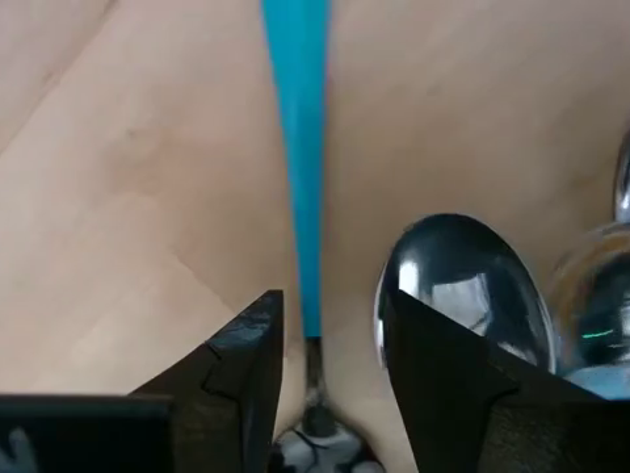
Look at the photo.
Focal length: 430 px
- So how far away from us is the blue-handled spoon at (297,157) in this picture? Answer in centimeters. A rough figure will do. Don't use digits.
- ten centimetres
- Work out how far pixel (50,99) is from the camera's viewpoint. Answer in centimeters. A rough figure will do. Don't use digits.
- ten centimetres
- Give me the range from the camera to pixel (460,363). Answer in centimeters. A rough figure will do. Don't use digits.
- seven centimetres
